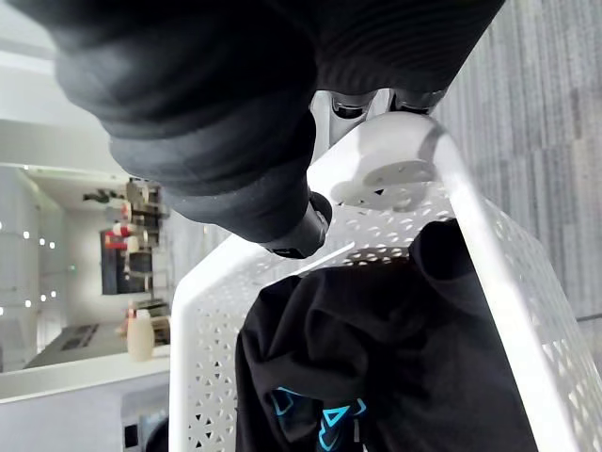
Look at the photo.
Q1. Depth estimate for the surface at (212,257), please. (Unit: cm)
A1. approximately 22.0cm

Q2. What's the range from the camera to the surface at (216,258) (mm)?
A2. approximately 214mm

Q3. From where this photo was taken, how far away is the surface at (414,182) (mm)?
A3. approximately 127mm

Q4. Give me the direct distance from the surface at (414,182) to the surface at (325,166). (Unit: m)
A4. approximately 0.040m

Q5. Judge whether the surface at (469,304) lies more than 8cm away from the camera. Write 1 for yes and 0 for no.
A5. 1

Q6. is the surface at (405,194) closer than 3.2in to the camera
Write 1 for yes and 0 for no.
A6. 0

